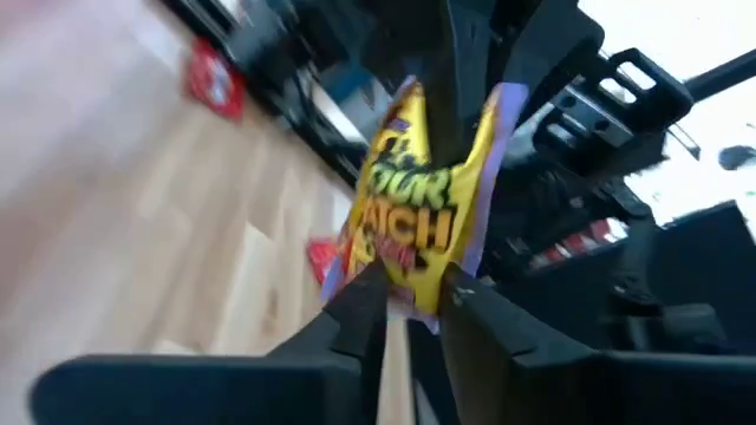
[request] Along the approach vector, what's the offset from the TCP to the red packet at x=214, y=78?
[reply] 36.4 cm along the approach axis.
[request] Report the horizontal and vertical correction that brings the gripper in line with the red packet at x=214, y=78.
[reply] 20.1 cm left and 5.4 cm up in the tool frame.
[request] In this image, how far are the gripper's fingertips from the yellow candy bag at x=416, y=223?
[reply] I'd put it at 1.8 cm.
